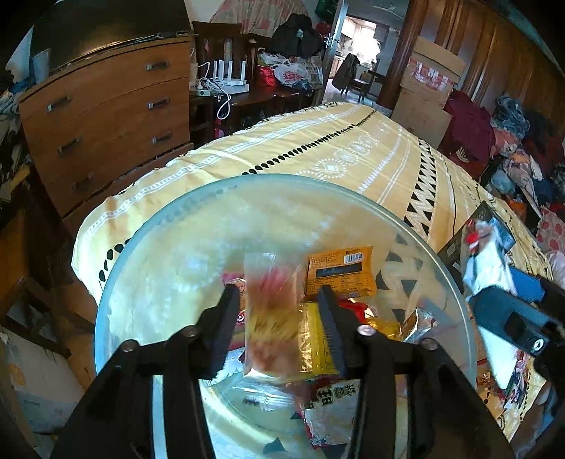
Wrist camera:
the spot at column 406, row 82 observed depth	111.3 centimeters
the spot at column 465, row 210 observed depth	59.5 centimeters
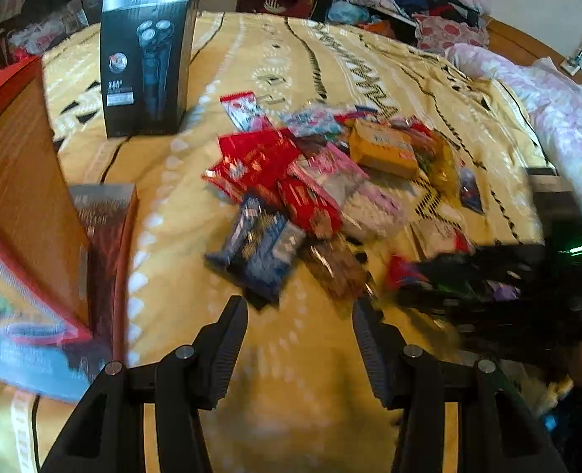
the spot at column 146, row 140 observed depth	23.7 centimeters
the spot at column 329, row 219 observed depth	20.5 centimeters
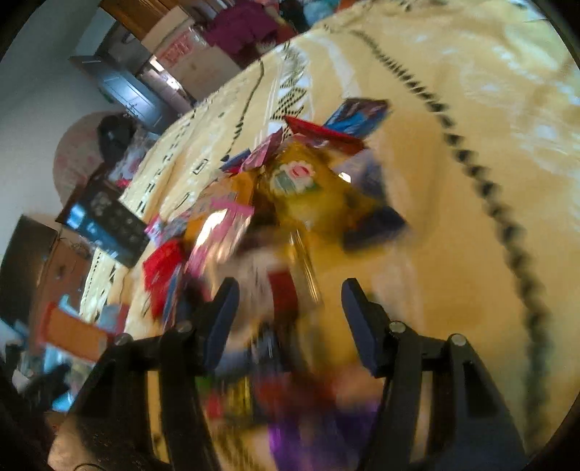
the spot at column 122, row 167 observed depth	161.1 centimeters
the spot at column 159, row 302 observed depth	24.7 centimeters
